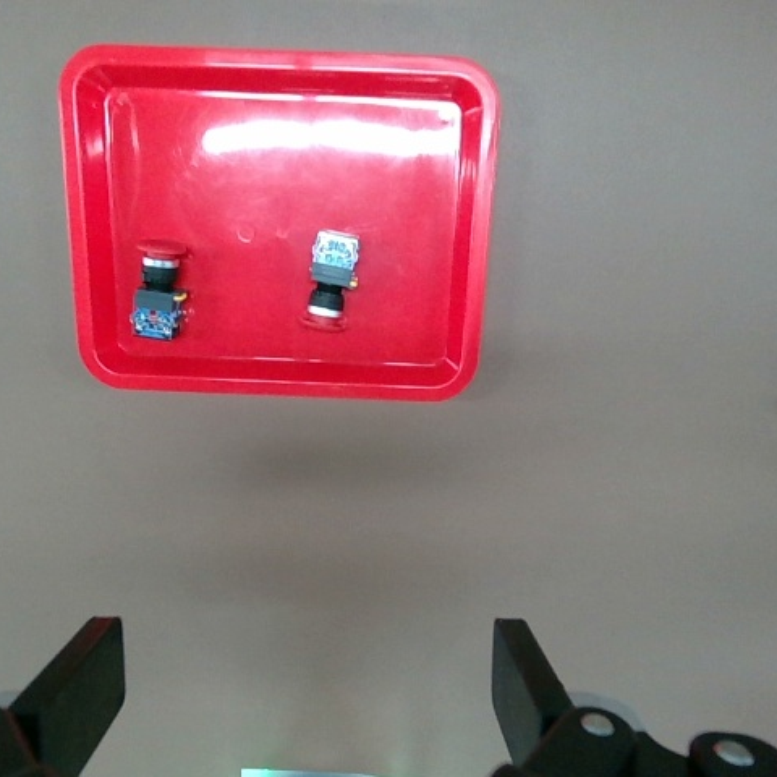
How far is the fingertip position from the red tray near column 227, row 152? about 436 millimeters
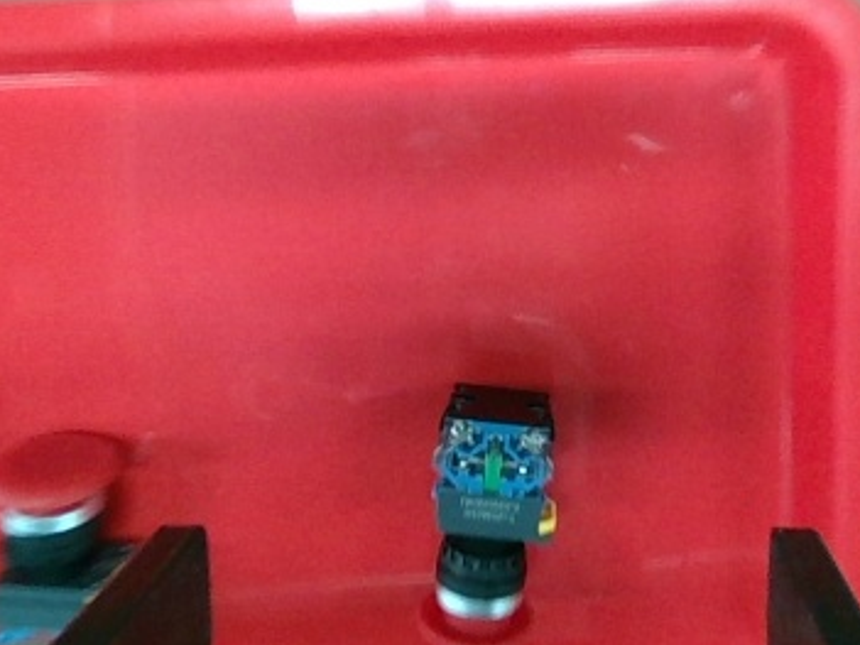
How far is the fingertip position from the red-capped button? about 199 millimeters
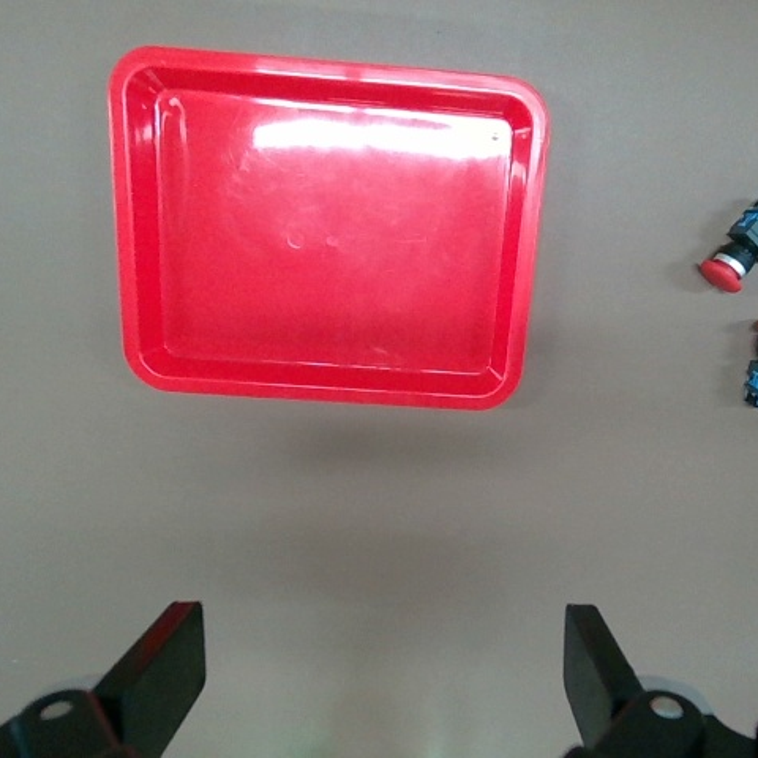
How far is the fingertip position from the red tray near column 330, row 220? about 402 millimeters
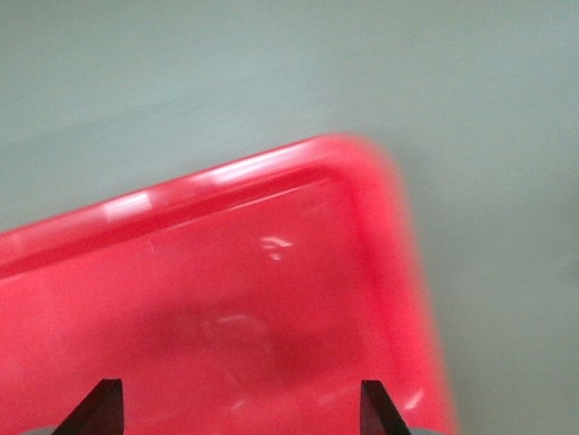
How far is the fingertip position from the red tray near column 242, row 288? about 80 millimeters
